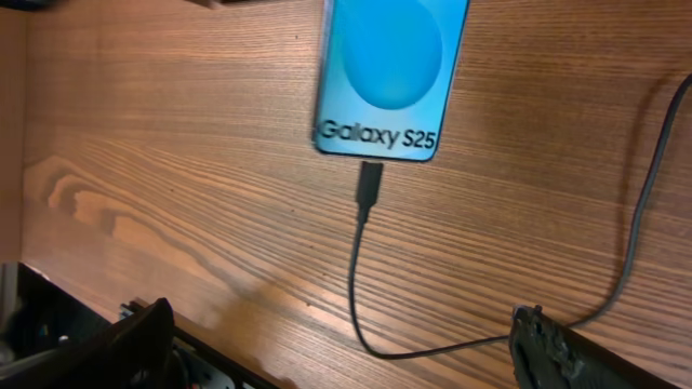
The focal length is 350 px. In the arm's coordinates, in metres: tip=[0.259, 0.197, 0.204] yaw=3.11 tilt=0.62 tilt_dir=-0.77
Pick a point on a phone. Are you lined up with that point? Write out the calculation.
Phone: at (393, 38)
Where the gripper would land if lowered vertically: (466, 230)
Gap right in the image ≈ -0.011 m
Gap up in the image ≈ 0.105 m
Image right, in the arm's axes = (cos(yaw), sin(yaw)) = (cos(3.11), sin(3.11)) = (-1.000, 0.032)
Image up, in the arm's axes = (-sin(yaw), cos(yaw)) = (-0.032, -1.000)
Move = gap right × image right + gap up × image up = -0.011 × (-1.000, 0.032) + 0.105 × (-0.032, -1.000) = (0.008, -0.105) m
New position = tip + move = (0.259, 0.197) + (0.008, -0.105) = (0.267, 0.092) m
Distance to move = √(0.008² + (-0.105)²) = 0.105 m
Lined up (within 0.02 m)? 0.105 ≥ 0.02, so no
